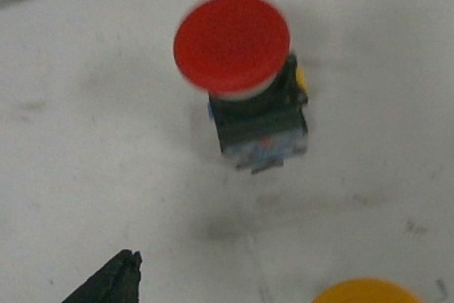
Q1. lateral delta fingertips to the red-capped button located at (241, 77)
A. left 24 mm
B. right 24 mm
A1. A.

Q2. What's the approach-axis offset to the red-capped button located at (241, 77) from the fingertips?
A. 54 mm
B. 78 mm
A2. B.

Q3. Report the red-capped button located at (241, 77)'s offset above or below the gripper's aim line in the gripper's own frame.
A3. Up 1 mm.

